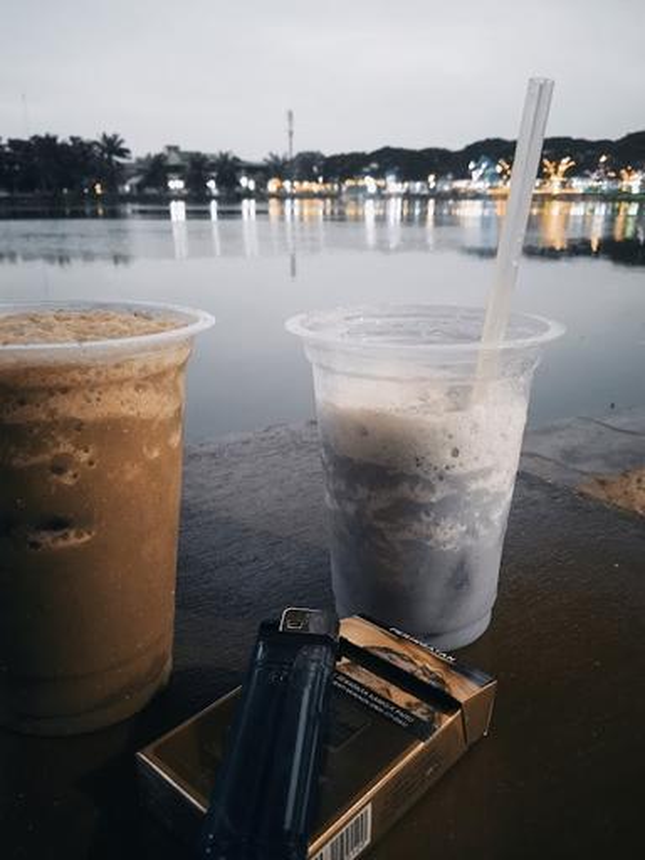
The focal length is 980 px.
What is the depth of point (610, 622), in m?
0.362
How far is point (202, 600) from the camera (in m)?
0.375
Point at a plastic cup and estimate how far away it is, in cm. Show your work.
Position in the image: (419, 457)
Edges: (415, 306), (429, 642)
Apparent span = √((429 - 415)² + (642 - 306)²) = 336 px
Actual span ≈ 11.5 cm
Distance from the camera = focal length · actual span / apparent span = 980 · 11.5 / 336 = 33.5 cm
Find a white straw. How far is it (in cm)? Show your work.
Position in the image: (518, 209)
Edges: (481, 356), (541, 78)
Apparent span = √((541 - 481)² + (356 - 78)²) = 284 px
Actual span ≈ 9.2 cm
Distance from the camera = focal length · actual span / apparent span = 980 · 9.2 / 284 = 31.7 cm
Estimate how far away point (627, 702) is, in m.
0.319
